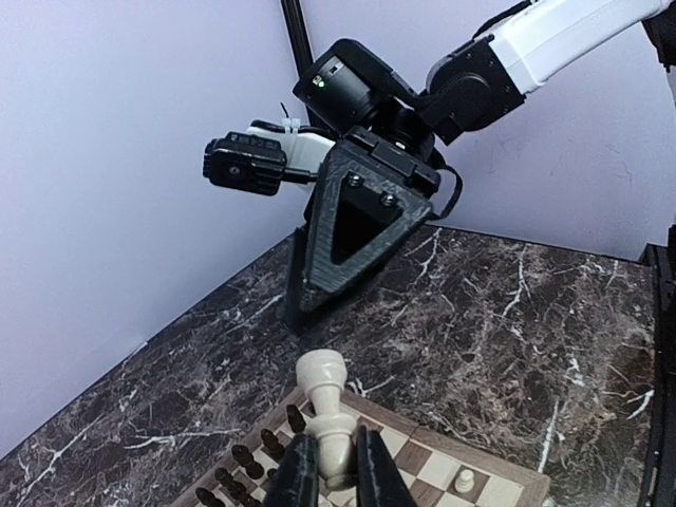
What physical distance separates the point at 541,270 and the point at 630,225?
0.220 m

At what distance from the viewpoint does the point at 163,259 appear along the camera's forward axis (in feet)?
1.986

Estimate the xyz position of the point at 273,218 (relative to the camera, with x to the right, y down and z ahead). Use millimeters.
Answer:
(-124, -81, 793)

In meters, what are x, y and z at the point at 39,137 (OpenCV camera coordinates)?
(-0.429, -0.174, 0.399)

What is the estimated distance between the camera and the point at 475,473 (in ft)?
0.866

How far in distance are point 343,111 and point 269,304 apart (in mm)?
399

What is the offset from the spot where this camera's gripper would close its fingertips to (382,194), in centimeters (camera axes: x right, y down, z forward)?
(2.7, -8.7, 10.2)

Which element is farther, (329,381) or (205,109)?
(205,109)

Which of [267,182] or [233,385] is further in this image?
[233,385]

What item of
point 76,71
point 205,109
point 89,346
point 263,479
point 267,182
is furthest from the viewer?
point 205,109

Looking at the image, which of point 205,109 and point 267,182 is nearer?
point 267,182

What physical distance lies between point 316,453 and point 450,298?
1.537ft

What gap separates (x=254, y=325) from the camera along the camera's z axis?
21.75 inches

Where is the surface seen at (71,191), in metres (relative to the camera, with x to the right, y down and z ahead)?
(-0.398, -0.098, 0.457)

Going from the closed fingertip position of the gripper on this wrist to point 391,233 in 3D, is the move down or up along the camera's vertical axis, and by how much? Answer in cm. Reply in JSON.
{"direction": "up", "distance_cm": 6.5}

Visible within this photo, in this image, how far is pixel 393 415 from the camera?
339mm

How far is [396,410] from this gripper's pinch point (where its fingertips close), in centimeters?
31.3

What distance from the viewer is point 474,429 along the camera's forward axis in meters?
0.326

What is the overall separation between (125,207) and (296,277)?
0.455 metres

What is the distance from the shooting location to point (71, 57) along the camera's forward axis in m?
0.401

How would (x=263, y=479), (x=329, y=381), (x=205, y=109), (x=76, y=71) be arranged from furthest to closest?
1. (x=205, y=109)
2. (x=76, y=71)
3. (x=263, y=479)
4. (x=329, y=381)

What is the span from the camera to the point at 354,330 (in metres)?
0.501

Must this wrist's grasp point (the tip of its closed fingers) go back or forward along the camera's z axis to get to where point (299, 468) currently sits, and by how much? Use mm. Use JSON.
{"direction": "back", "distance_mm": 20}

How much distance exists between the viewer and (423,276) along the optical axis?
570 millimetres

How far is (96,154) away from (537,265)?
0.729m

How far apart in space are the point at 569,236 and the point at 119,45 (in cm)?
86.9

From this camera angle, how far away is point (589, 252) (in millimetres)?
524
